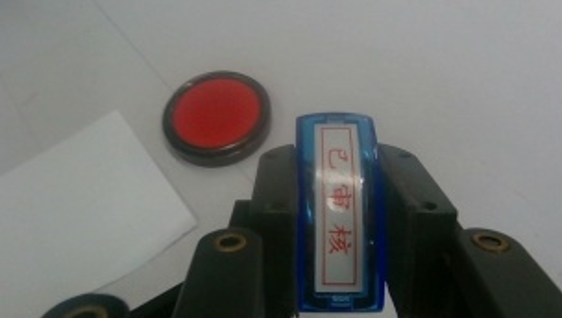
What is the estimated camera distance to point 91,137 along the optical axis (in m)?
0.271

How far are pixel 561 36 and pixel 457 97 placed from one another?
0.101 m

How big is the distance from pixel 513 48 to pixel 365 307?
0.262 meters

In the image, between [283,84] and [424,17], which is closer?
[283,84]

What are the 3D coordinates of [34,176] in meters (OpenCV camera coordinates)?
(-0.155, 0.011, 0.259)

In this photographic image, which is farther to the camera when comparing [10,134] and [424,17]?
[424,17]

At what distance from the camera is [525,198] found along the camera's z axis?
0.712 ft

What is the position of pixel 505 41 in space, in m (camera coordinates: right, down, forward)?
(0.162, -0.085, 0.281)

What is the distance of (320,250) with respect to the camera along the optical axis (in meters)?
0.089

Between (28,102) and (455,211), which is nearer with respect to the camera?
(455,211)

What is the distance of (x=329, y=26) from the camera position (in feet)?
1.005

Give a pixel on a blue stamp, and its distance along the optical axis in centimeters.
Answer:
(337,213), 9.0 centimeters

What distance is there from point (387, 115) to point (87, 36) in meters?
0.244

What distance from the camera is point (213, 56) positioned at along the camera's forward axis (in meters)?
0.301

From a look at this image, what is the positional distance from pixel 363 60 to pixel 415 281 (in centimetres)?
23.1

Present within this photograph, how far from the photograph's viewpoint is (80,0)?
351 millimetres

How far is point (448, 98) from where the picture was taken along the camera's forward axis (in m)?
0.258

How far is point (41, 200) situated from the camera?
9.79 inches
